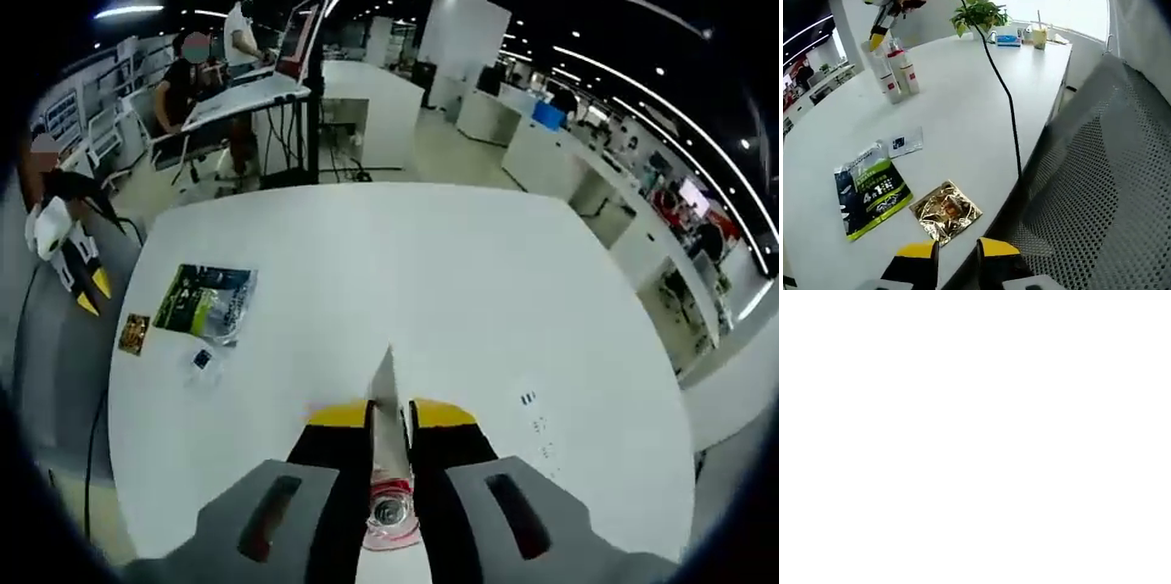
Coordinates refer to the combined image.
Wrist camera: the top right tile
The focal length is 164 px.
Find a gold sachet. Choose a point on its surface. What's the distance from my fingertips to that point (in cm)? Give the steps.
Where the fingertips would meet: at (952, 228), depth ≈ 12.4 cm
Gold sachet: at (946, 211), depth ≈ 18.2 cm
Forward = object depth − fingertip depth = 18.2 − 12.4 = 5.8 cm
Right of the fingertips ≈ -0.8 cm
Down from the fingertips ≈ 0.2 cm
Distance = √(forward² + right² + down²) = √(5.8² + (-0.8)² + 0.2²) = 5.9 cm
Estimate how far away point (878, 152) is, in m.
0.265
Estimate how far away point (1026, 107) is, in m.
0.288
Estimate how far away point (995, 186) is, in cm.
19.3
